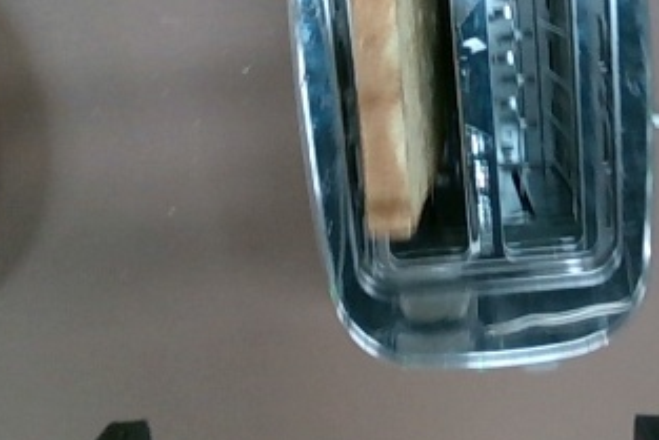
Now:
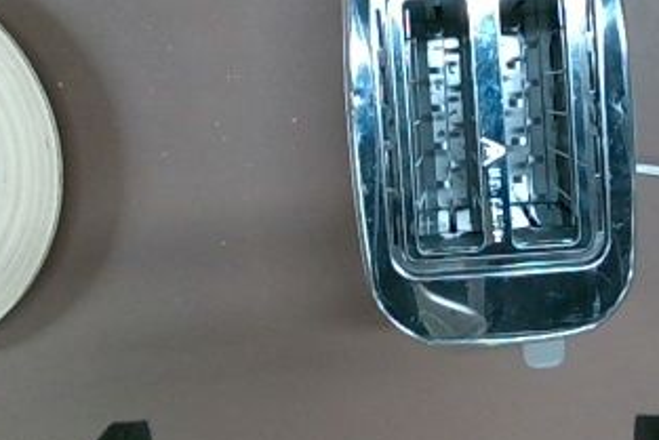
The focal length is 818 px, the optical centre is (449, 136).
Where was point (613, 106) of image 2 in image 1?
[628, 85]
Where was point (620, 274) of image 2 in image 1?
[629, 284]
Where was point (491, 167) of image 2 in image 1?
[477, 158]
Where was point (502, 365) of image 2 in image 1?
hidden
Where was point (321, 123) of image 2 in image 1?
[277, 73]
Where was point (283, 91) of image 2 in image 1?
[229, 37]
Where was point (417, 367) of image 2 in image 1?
hidden
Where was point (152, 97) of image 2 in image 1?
[74, 47]
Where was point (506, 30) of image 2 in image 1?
out of view
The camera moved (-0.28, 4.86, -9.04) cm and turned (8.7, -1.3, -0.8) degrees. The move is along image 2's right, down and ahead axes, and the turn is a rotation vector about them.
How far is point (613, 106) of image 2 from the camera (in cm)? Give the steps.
In image 1: (628, 85)
Lens distortion: small
Without the rotation = (628, 85) rotated by (-8.7, 1.3, 0.8) degrees = (648, 212)
Parallax in y = 212 - 106 = 106 px
Pixels from centre = 212 - 136 = 76 px
Depth = (focal length × move down - pixels from centre × move ahead) / parallax = (818 × 4.86 - 76 × (-9.04)) / 106 = (3975.48 - (-687.04)) / 106 = 4662.52 / 106 = 44.0 cm
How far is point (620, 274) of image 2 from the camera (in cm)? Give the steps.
In image 1: (629, 284)
Lens distortion: small
Without the rotation = (629, 284) rotated by (-8.7, 1.3, 0.8) degrees = (653, 421)
Parallax in y = 421 - 274 = 147 px
Pixels from centre = 421 - 136 = 285 px
Depth = (focal length × move down - pixels from centre × move ahead) / parallax = (818 × 4.86 - 285 × (-9.04)) / 147 = (3975.48 - (-2576.4)) / 147 = 6551.88 / 147 = 44.6 cm
